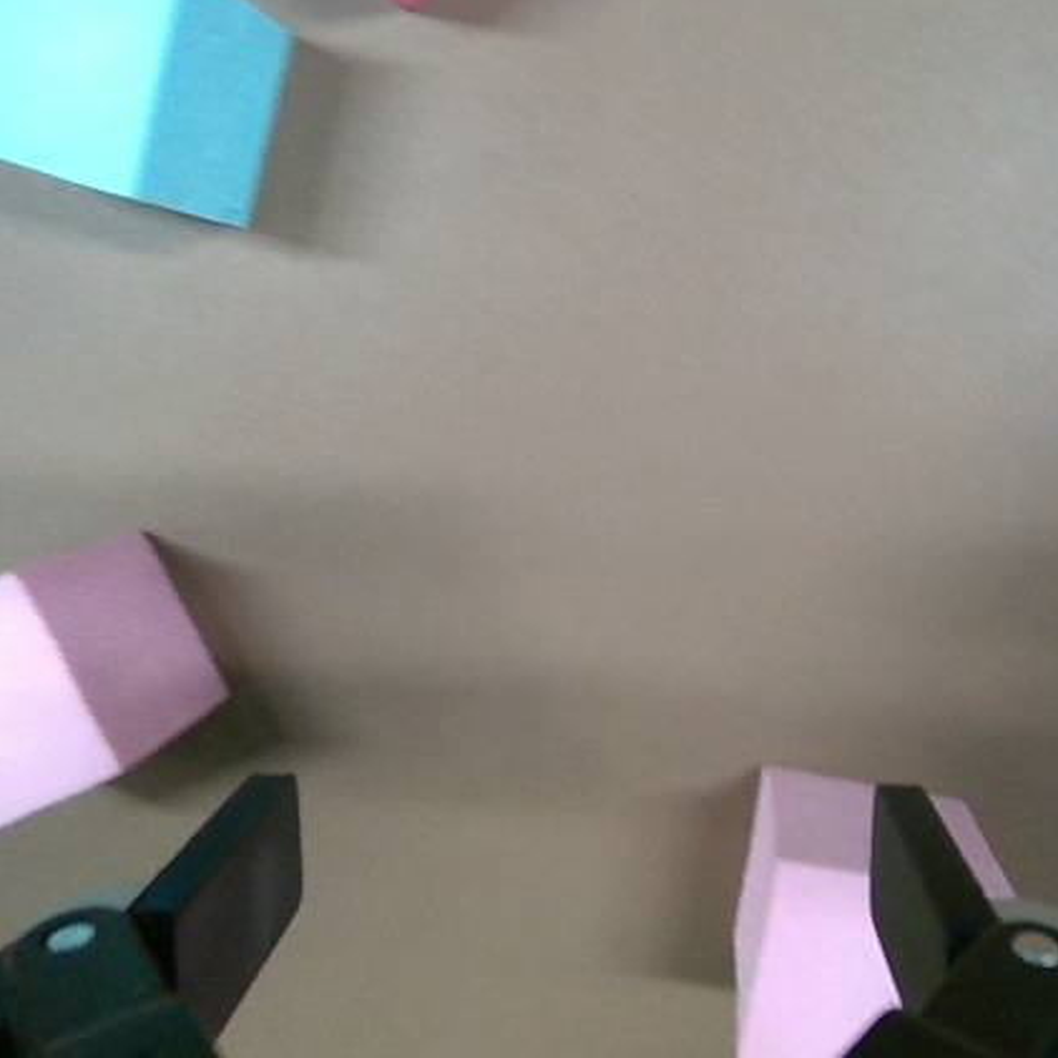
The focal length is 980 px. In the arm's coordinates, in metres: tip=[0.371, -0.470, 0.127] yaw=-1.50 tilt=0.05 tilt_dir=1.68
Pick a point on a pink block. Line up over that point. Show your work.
Pink block: at (820, 933)
Going straight down, the gripper lands at: (638, 630)
Offset right in the picture ≈ 0.049 m
Offset up in the picture ≈ -0.064 m
Picture right, in the arm's axes = (cos(yaw), sin(yaw)) = (cos(-1.50), sin(-1.50)) = (0.071, -0.997)
Picture up, in the arm's axes = (-sin(yaw), cos(yaw)) = (0.997, 0.071)
Move = offset right · picture right + offset up · picture up = 0.049 · (0.071, -0.997) + (-0.064) · (0.997, 0.071) = (-0.060, -0.053) m
New position = tip + move = (0.371, -0.470) + (-0.060, -0.053) = (0.311, -0.523) m
Length of the move = √((-0.060)² + (-0.053)²) = 0.080 m
Lined up before moving (within 0.02 m)? 0.080 ≥ 0.02, so no
